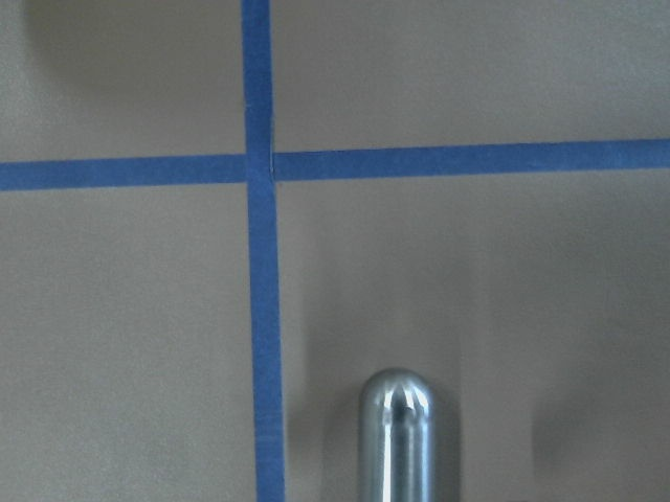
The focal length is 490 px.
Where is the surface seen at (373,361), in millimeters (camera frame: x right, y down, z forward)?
(13, 37, 166)

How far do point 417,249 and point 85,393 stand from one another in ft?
0.41

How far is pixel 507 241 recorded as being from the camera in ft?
0.54

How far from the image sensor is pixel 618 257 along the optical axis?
16.4 cm

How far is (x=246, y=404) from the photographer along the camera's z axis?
16.7 cm

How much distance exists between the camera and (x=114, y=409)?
0.552 feet

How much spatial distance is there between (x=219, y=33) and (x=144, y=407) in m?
0.13

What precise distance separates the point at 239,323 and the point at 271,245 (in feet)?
0.10

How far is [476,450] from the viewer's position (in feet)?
0.54

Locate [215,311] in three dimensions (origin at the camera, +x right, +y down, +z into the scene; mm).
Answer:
(-41, 20, 167)

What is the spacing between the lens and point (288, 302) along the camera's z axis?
167 millimetres

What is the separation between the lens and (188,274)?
0.548ft

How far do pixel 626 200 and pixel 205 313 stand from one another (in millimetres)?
148

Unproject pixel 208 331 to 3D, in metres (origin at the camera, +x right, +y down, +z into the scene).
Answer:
(-0.043, 0.027, 0.167)

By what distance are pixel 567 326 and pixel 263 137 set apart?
12.2 cm

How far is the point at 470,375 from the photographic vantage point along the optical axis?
16.5 cm

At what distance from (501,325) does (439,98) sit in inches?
3.14

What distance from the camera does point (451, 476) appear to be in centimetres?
16.6
